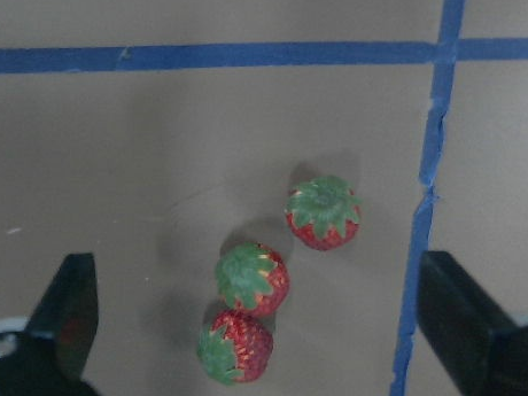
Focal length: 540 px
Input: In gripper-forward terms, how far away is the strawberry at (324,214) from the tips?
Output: about 0.061 meters
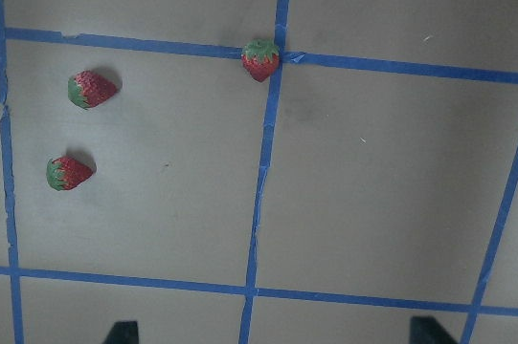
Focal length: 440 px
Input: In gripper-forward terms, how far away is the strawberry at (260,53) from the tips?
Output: about 0.215 meters
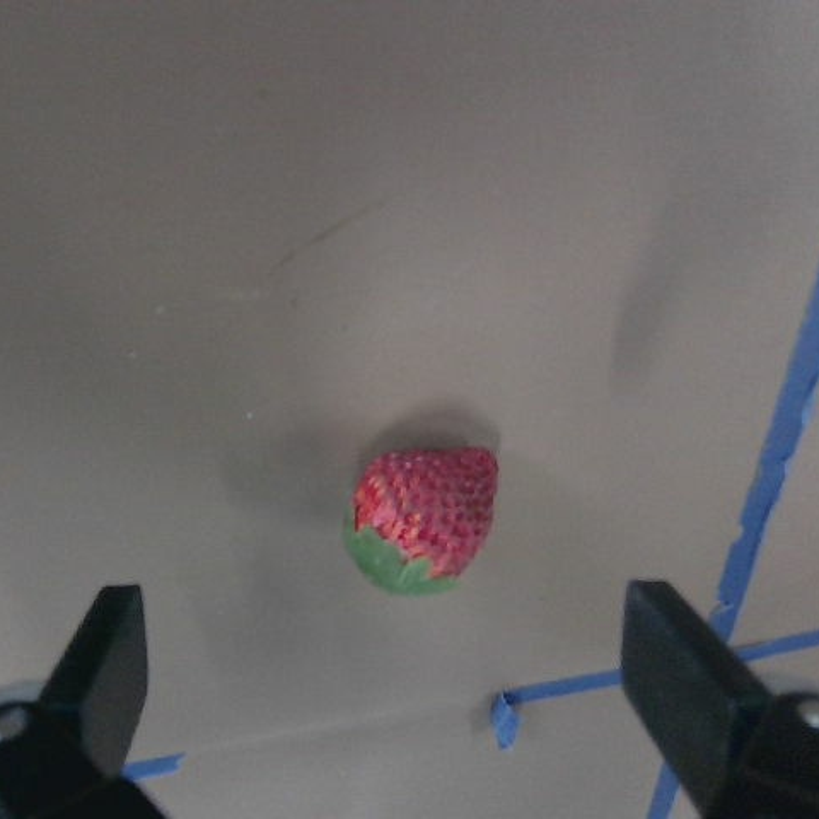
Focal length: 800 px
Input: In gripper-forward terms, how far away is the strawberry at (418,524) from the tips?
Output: about 0.014 meters
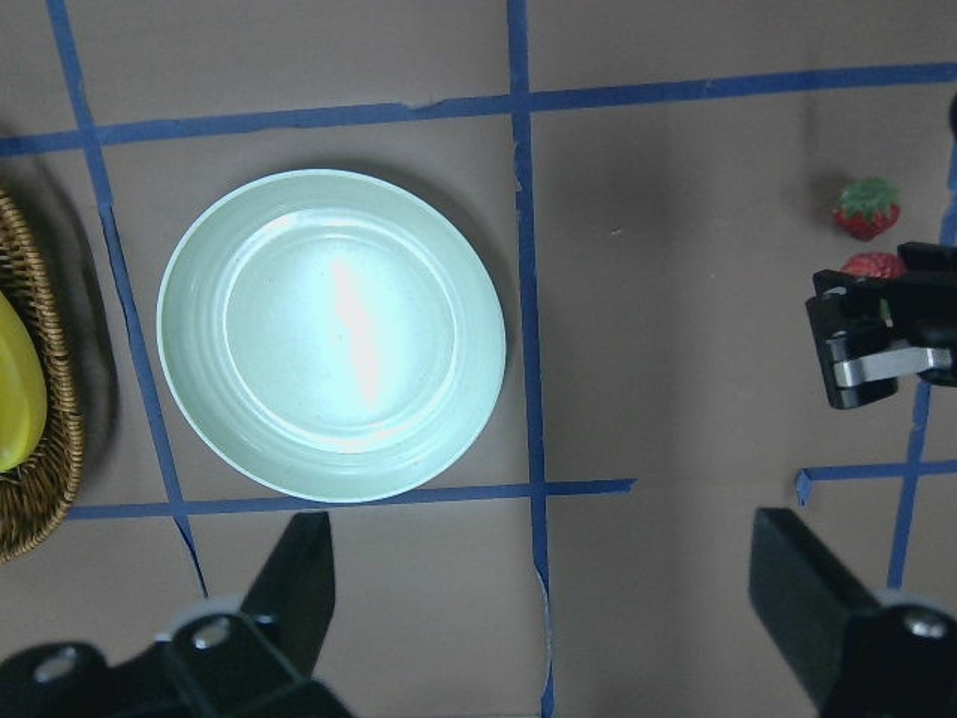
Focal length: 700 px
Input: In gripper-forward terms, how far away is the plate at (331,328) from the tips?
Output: about 0.255 meters
